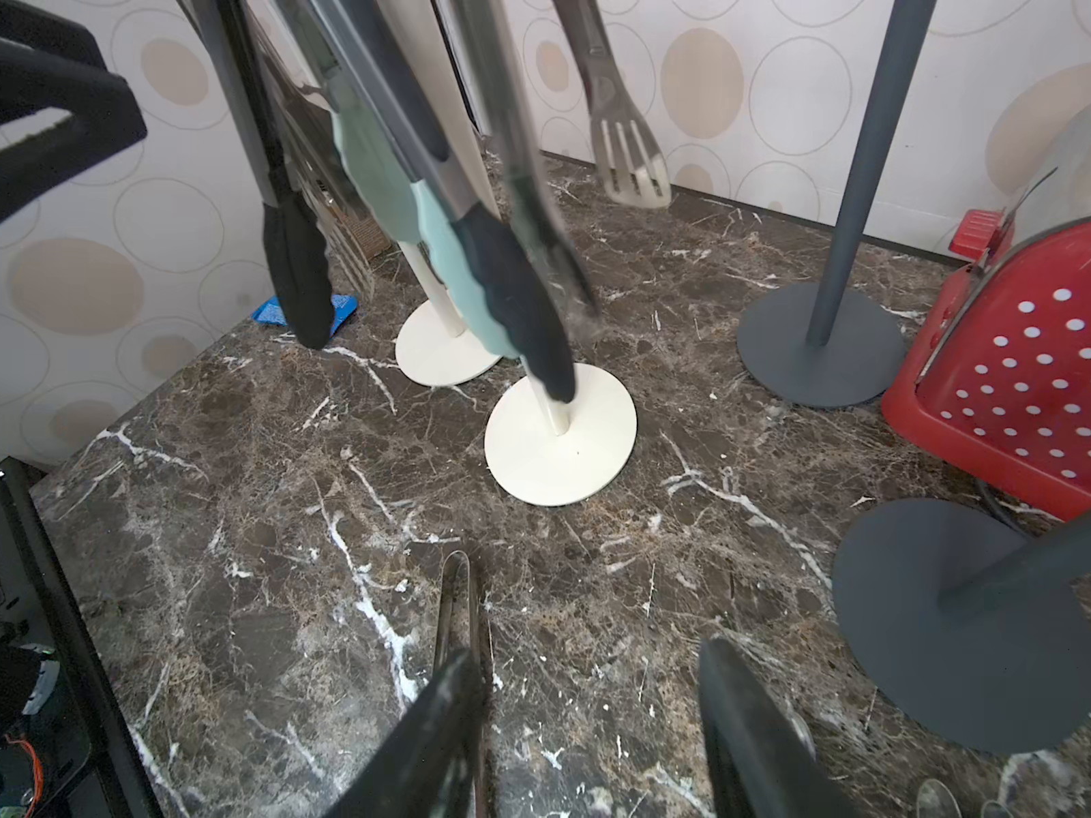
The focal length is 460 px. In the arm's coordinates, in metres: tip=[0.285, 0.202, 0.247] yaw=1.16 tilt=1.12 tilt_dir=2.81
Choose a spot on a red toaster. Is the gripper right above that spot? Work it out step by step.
Red toaster: pixel (1070, 376)
Going straight down, the gripper lands at: (653, 742)
Offset right in the image ≈ 0.240 m
Offset up in the image ≈ 0.144 m
Image right, in the arm's axes = (cos(yaw), sin(yaw)) = (cos(1.16), sin(1.16)) = (0.399, 0.917)
Image up, in the arm's axes = (-sin(yaw), cos(yaw)) = (-0.917, 0.399)
Move = offset right × image right + offset up × image up = 0.240 × (0.399, 0.917) + 0.144 × (-0.917, 0.399) = (-0.036, 0.278) m
Goal = tip + move = (0.285, 0.202) + (-0.036, 0.278) = (0.249, 0.480) m
Length of the move = √((-0.036)² + 0.278²) = 0.280 m
Lined up (within 0.02 m)? 0.280 ≥ 0.02, so no
